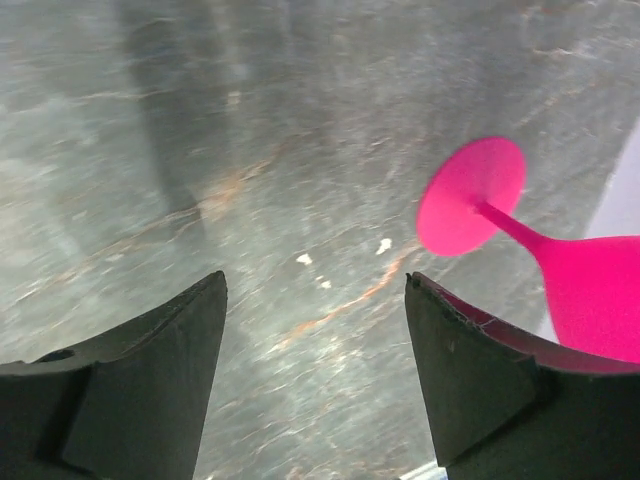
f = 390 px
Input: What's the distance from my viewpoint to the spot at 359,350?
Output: Roughly 259 millimeters.
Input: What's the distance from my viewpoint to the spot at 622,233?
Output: Roughly 322 millimeters.
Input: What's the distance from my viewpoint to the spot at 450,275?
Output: Roughly 256 millimeters.
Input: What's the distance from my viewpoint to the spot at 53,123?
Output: Roughly 124 millimeters.
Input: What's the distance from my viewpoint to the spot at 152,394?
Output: Roughly 84 millimeters.
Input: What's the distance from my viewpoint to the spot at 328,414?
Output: Roughly 286 millimeters.
